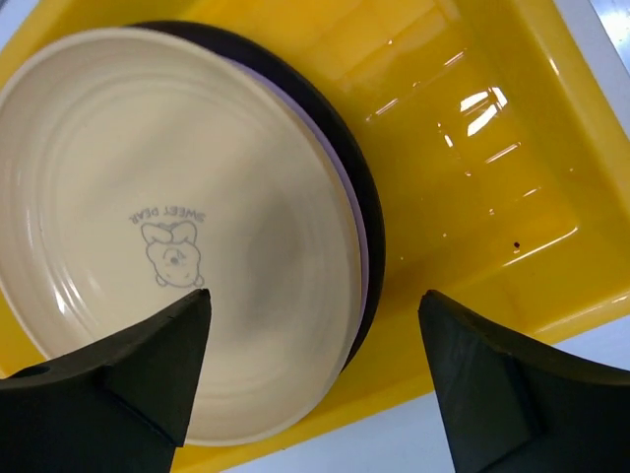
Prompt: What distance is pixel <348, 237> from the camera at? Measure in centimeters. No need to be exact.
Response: around 16 centimeters

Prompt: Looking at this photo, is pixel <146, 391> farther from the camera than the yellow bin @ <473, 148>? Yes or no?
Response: no

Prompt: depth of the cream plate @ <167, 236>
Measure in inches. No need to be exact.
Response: around 7 inches

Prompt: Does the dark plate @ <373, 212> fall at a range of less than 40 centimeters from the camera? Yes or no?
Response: yes

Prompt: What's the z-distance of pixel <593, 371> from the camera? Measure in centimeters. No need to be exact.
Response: around 7 centimeters

